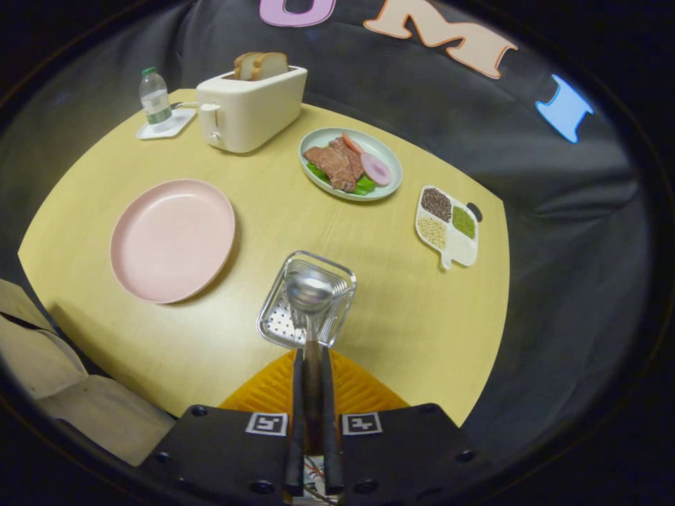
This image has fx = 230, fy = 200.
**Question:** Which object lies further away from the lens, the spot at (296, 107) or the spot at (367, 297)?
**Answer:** The spot at (296, 107)

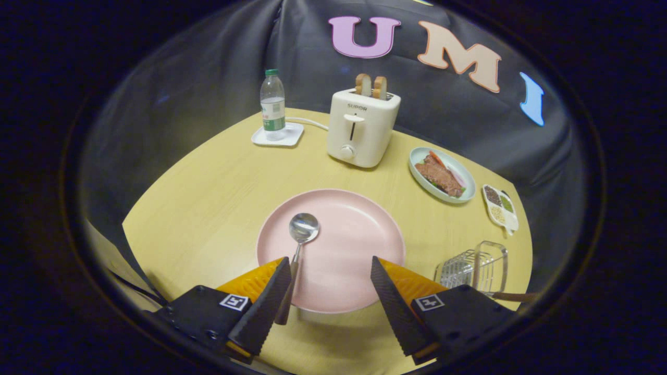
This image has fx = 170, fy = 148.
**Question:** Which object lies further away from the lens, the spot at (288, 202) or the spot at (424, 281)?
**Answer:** The spot at (288, 202)

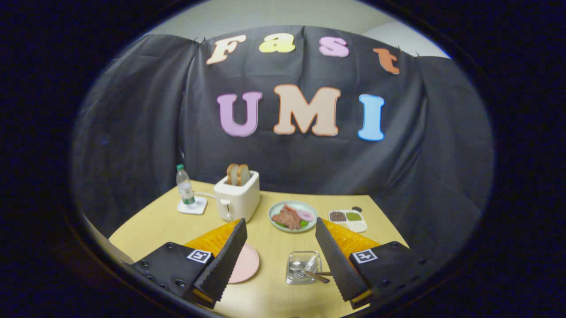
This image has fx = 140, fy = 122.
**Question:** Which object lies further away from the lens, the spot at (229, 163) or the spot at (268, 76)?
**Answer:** The spot at (229, 163)

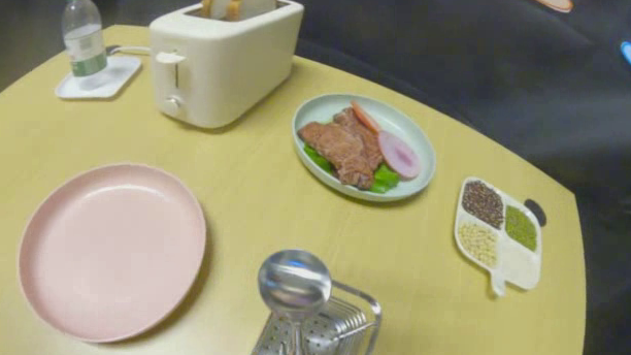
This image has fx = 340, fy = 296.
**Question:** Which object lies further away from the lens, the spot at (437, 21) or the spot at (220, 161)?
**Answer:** The spot at (437, 21)

